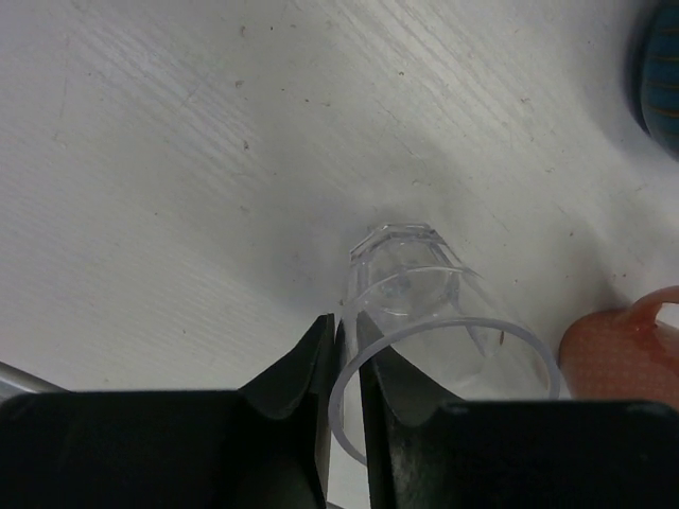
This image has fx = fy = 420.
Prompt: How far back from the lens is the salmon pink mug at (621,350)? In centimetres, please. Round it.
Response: The camera is 16 centimetres from the salmon pink mug at (621,350).

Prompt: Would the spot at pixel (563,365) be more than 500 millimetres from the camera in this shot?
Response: Nope.

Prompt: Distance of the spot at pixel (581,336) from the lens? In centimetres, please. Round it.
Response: About 19 centimetres from the camera.

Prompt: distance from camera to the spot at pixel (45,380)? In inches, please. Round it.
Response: Estimated at 7 inches.

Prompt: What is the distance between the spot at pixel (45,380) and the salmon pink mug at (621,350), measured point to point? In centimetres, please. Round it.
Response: My estimate is 25 centimetres.

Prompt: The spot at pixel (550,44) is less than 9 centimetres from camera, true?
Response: Nope.

